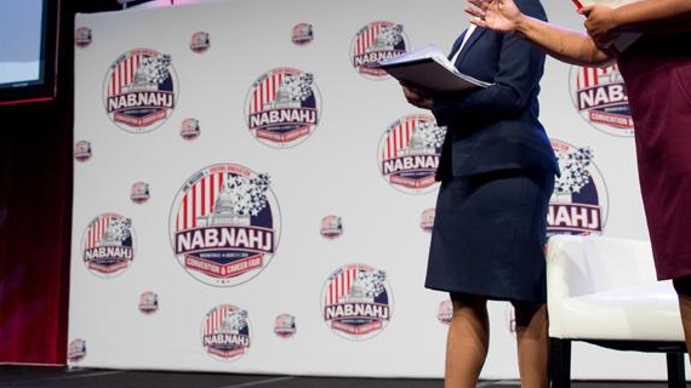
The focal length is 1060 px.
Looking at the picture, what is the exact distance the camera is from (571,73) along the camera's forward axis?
171 inches

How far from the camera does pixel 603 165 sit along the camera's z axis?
4.25 m

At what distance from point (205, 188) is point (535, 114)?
2.53m

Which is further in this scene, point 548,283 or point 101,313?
point 101,313

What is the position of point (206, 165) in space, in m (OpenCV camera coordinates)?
(-0.64, -0.13, 4.85)

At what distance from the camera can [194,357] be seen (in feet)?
15.7

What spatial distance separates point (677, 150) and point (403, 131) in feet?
8.70

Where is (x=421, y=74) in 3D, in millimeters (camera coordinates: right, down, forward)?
(169, -268, 2399)

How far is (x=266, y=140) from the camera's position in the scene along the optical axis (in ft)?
15.6

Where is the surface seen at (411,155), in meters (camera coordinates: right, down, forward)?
(0.28, -0.16, 4.51)

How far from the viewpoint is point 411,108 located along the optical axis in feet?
14.9

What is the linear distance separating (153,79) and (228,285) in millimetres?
1055

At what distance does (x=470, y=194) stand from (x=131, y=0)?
3.55m

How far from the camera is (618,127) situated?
13.9ft

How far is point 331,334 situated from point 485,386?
727mm

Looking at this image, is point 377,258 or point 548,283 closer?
point 548,283

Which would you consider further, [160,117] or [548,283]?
[160,117]

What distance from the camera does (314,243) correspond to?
4634mm

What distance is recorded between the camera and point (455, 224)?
2532mm

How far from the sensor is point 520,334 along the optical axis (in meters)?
2.56

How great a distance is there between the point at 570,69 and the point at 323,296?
4.57 ft
